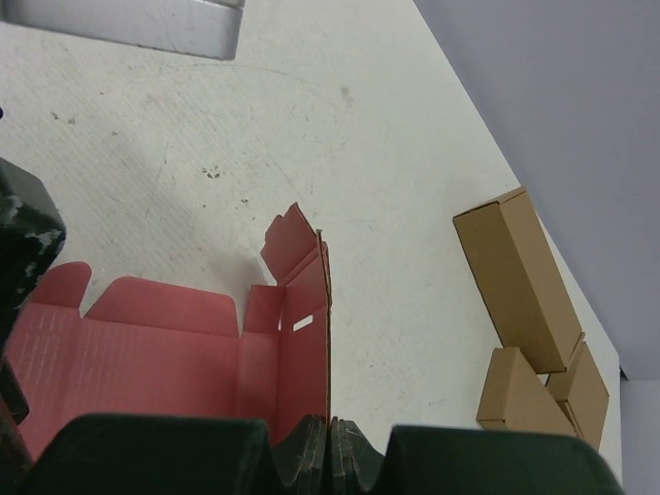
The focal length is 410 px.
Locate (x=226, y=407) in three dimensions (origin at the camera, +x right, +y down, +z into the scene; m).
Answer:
(-0.052, 0.082, 0.206)

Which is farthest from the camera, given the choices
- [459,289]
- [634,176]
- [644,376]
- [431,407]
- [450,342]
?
[644,376]

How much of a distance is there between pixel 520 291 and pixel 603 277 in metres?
0.38

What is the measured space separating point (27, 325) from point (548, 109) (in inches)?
24.51

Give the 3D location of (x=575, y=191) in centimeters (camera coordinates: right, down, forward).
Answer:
(37.3, -8.2, 60.5)

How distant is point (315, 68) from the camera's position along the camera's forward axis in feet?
1.13

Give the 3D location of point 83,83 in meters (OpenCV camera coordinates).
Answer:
(-0.127, -0.085, 0.208)

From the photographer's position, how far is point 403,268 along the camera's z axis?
346mm

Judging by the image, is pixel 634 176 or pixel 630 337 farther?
pixel 630 337

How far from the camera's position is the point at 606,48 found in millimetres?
489

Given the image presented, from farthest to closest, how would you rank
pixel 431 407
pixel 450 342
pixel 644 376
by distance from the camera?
pixel 644 376, pixel 450 342, pixel 431 407

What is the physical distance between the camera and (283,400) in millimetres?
204

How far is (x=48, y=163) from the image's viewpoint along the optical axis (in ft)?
0.61

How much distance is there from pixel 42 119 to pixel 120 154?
3.6cm

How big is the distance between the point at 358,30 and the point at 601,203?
449mm

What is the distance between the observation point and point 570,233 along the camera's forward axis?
0.65 m

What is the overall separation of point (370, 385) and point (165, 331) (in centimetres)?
14.7

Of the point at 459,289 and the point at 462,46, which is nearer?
the point at 459,289

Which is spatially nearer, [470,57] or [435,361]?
[435,361]

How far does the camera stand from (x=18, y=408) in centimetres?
15.1

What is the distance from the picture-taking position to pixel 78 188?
0.19 meters

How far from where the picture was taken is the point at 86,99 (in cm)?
20.6

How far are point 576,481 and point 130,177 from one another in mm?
223
